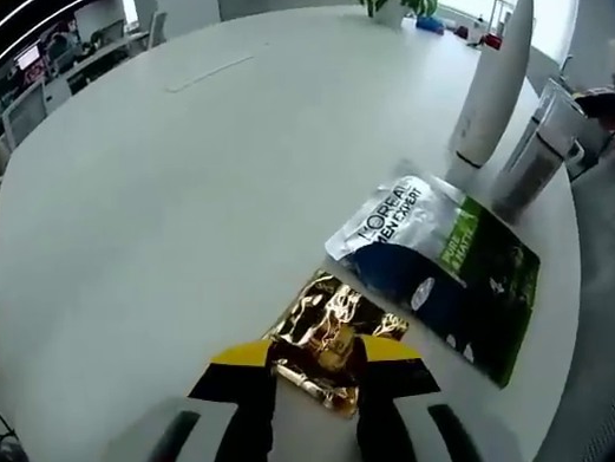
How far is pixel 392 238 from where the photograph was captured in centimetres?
15.4

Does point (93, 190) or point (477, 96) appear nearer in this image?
point (477, 96)

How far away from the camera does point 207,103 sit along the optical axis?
266mm

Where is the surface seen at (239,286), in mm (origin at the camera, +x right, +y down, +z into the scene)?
(-41, 33, 142)

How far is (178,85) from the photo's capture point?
313 millimetres

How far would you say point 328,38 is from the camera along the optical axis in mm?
455

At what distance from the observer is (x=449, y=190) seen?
177 millimetres

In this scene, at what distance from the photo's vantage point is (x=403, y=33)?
57.5 centimetres

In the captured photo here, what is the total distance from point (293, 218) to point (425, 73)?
1.290ft

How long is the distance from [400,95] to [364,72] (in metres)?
0.083

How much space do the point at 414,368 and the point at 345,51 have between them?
506 millimetres

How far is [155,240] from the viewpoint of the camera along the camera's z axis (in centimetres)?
15.9

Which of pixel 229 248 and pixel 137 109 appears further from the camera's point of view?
pixel 137 109

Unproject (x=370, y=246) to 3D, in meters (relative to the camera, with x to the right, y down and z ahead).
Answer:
(0.039, 0.010, 0.151)

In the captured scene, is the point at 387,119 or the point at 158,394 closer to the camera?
the point at 158,394

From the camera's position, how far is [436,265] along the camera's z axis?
14.3 centimetres

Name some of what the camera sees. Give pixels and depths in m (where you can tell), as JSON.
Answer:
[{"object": "white tabletop", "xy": [155, 214], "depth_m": 0.171}, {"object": "crinkled gold sachet", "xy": [328, 334], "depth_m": 0.123}, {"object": "tall white bottle", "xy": [494, 78]}, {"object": "clear-capped bottle", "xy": [538, 155]}]

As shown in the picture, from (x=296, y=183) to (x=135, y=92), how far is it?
40.3 cm
